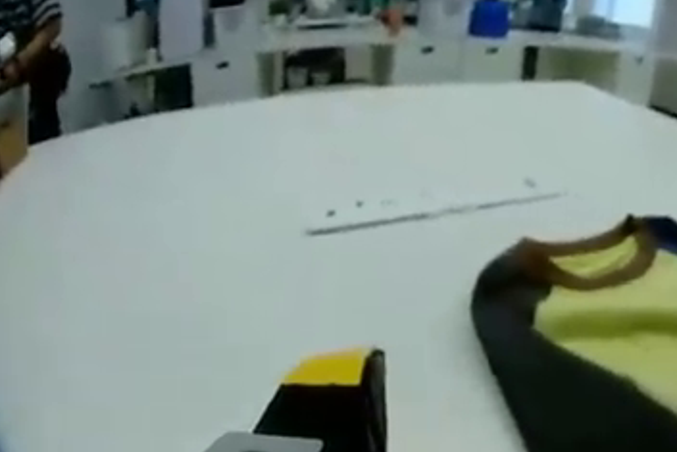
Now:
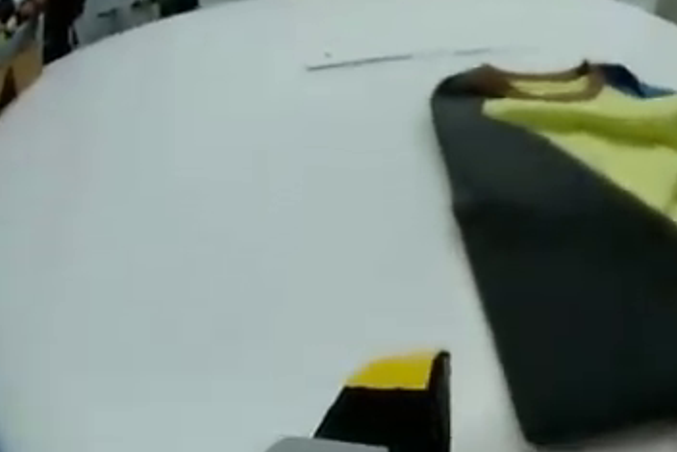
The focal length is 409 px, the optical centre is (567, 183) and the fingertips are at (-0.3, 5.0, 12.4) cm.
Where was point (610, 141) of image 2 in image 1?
[675, 337]
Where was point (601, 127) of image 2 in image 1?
[666, 324]
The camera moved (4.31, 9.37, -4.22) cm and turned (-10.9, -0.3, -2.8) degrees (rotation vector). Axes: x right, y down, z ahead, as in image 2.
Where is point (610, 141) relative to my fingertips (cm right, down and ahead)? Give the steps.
Match in image 1: (675, 337)
Lens distortion: too large to triangulate
Estimated depth ≈ 32.8 cm
Right of the camera = (x - centre x) · depth / focal length = (610 - 567) · 32.8 / 409 = 3.4 cm
Down from the camera = (y - centre y) · depth / focal length = (141 - 183) · 32.8 / 409 = -3.4 cm
Offset = (right, down, depth) - fingertips = (3.4, -3.4, 32.8) - (-0.3, 5.0, 12.4) = (3.7, -8.4, 20.4) cm
Between the fingers? no
